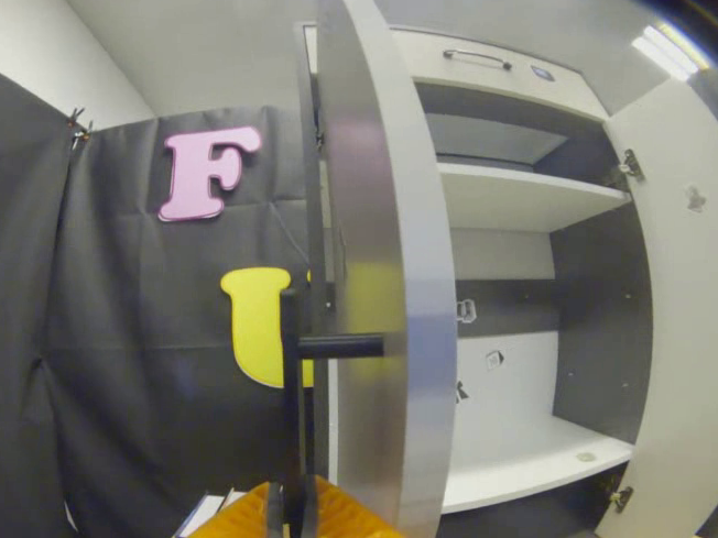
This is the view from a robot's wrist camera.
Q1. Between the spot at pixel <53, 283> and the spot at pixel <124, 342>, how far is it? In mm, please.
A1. From the spot at pixel <124, 342> to the spot at pixel <53, 283> it is 234 mm.

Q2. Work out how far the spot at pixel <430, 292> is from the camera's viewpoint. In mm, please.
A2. The distance between the lens and the spot at pixel <430, 292> is 88 mm.

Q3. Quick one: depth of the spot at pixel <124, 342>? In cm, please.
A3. The spot at pixel <124, 342> is at a depth of 53.4 cm.

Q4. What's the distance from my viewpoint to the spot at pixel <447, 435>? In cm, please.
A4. From where the picture was taken, the spot at pixel <447, 435> is about 8.3 cm away.

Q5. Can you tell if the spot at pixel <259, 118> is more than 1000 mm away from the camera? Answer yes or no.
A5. No.

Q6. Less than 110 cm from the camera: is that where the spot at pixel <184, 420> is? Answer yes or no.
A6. Yes.

